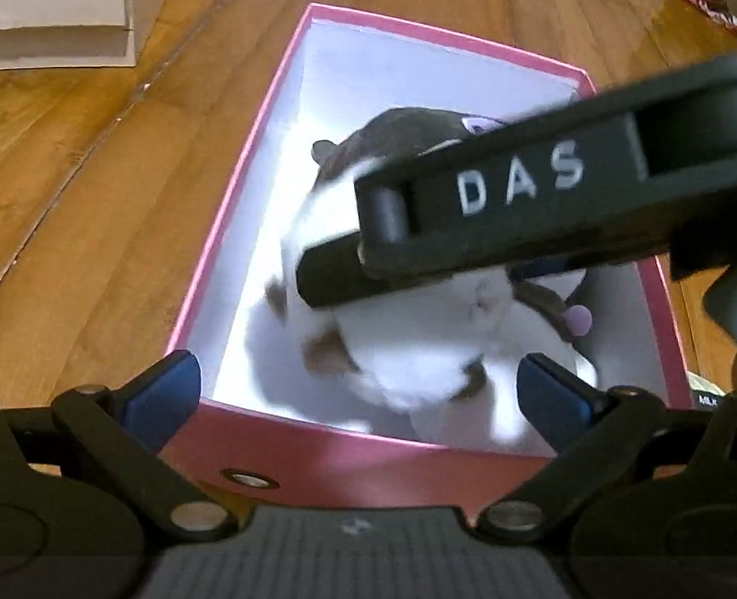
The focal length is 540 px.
(1) Where in the image do you see a pink box, and how far from the camera (in centimeters)?
Solution: (234, 194), 21 cm
